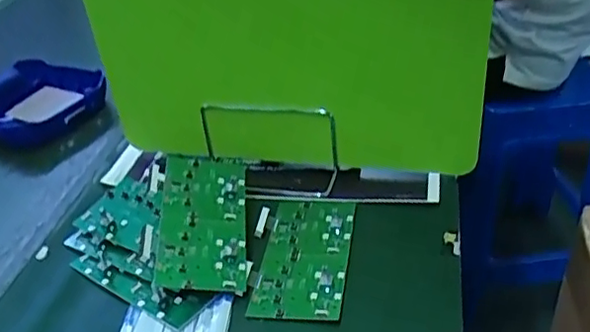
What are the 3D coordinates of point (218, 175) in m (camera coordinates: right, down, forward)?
(-0.080, 0.010, 0.628)

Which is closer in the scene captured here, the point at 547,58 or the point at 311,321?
the point at 311,321

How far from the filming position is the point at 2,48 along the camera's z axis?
41.28 inches

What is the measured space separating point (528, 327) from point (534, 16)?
2.759 feet

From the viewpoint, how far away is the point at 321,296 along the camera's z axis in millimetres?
519

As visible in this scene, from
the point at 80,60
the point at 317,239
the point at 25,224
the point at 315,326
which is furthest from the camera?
the point at 80,60

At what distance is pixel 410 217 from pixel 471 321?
111.9 centimetres

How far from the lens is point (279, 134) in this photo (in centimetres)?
68.6

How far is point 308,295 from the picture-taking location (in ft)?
1.73

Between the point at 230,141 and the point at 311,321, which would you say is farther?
the point at 230,141

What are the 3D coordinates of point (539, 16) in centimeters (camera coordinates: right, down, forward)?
(50.1, -30.8, 123.1)

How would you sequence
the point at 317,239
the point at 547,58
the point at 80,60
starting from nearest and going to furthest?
the point at 317,239
the point at 80,60
the point at 547,58

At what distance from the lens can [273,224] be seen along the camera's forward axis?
613 mm

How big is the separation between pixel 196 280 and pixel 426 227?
24.6cm

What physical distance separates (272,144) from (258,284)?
20.9 cm

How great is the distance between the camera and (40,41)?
1.04 m

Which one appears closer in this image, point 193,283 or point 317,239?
point 193,283

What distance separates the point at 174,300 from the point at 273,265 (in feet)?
0.31

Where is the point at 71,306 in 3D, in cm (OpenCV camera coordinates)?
(-20.7, 13.1, 55.6)

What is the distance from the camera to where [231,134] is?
0.72 metres

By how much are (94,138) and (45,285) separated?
31.6cm

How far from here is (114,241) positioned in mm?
613

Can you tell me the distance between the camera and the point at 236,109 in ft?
2.22
